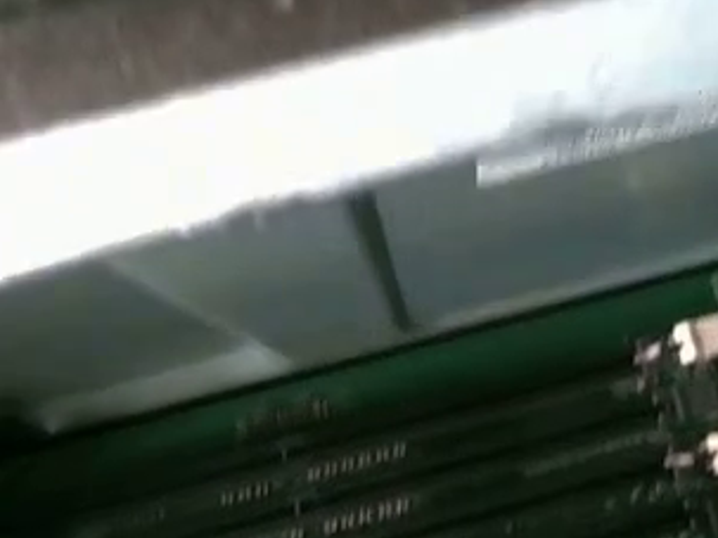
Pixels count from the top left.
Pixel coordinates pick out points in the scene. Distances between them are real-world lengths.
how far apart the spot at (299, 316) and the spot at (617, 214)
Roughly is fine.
0.05m.

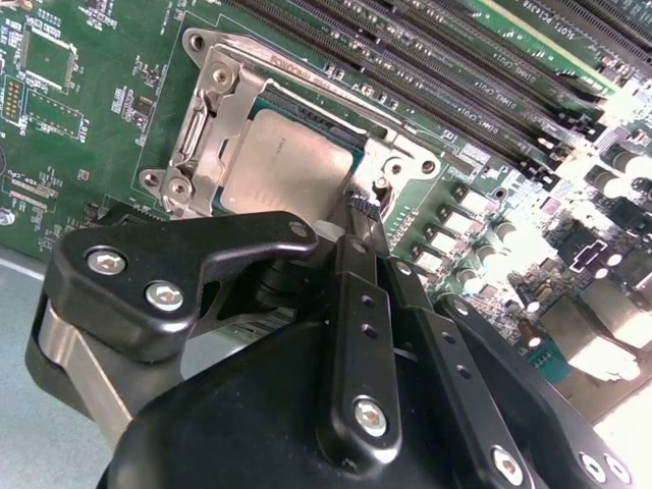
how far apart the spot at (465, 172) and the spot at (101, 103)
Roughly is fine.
0.14m.

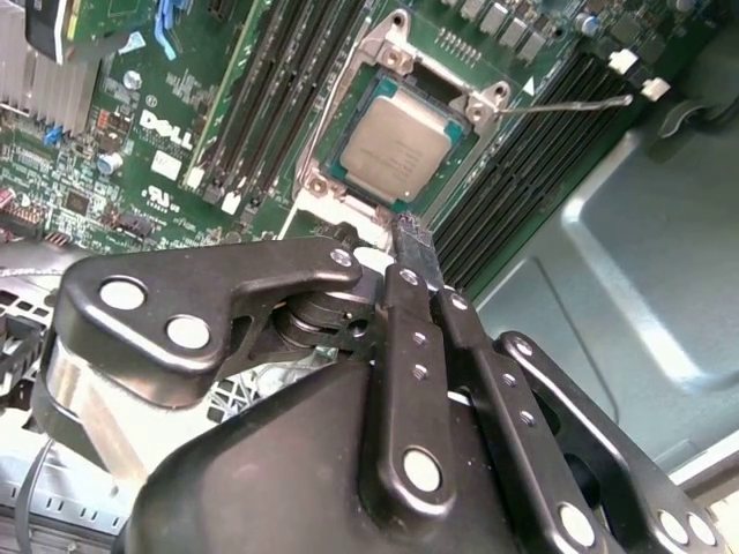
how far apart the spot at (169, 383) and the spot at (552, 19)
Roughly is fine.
0.21m.

